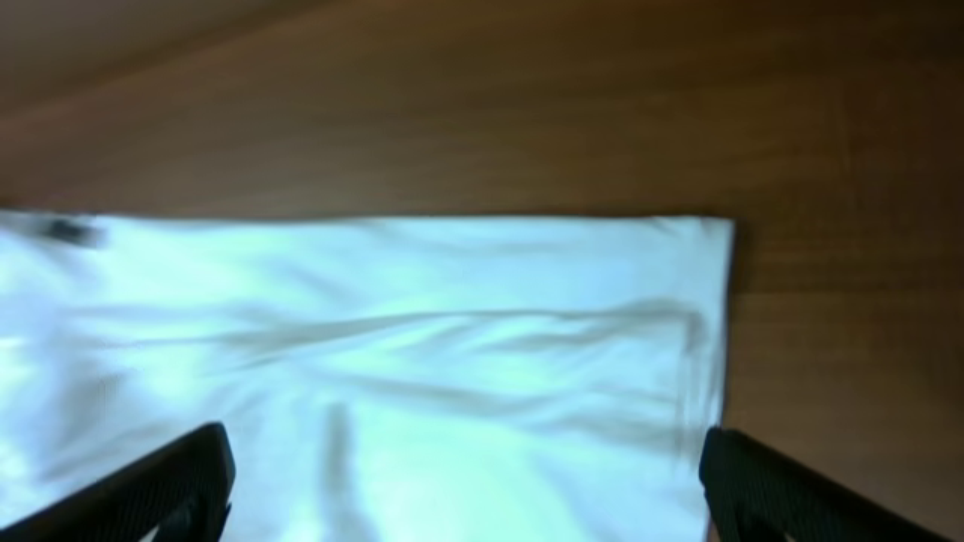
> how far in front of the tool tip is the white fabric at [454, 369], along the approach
It's 7.7 inches.
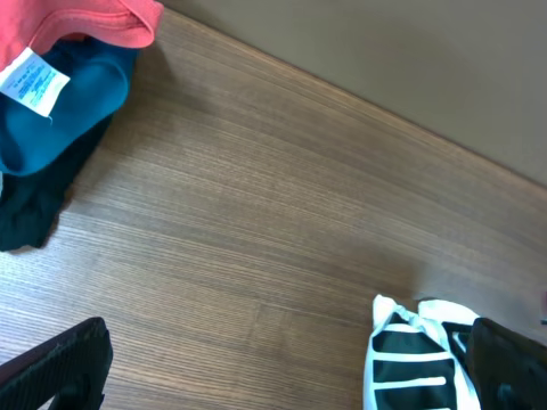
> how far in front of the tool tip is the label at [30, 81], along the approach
It's 7.5 inches.
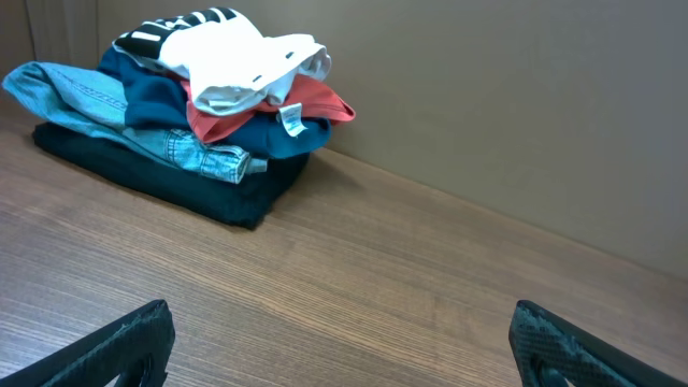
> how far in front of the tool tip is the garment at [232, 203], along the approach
It's 10.2 inches.
